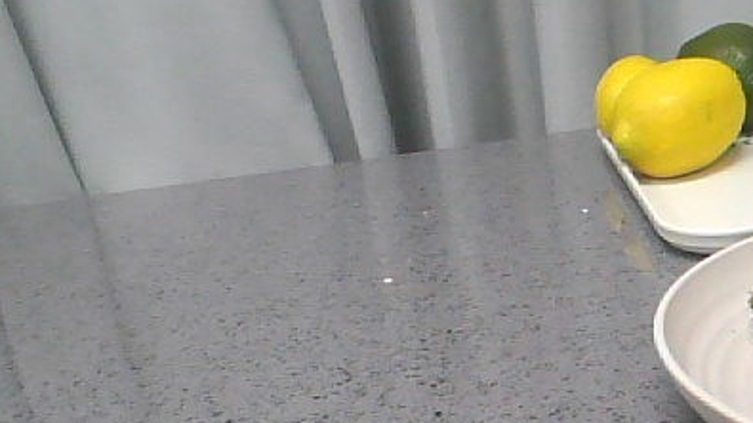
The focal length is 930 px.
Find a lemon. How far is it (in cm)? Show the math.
Pixel: (679, 115)
Edge pixels: (612, 117), (742, 117)
Apparent span = 742 - 612 = 130 px
Real span ≈ 7.3 cm
Depth = focal length · real span / apparent span = 930 · 7.3 / 130 = 52.2 cm
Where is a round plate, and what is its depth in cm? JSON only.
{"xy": [704, 334], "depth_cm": 31.8}
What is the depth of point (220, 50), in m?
0.671
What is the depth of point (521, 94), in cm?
71.9
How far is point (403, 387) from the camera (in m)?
0.344
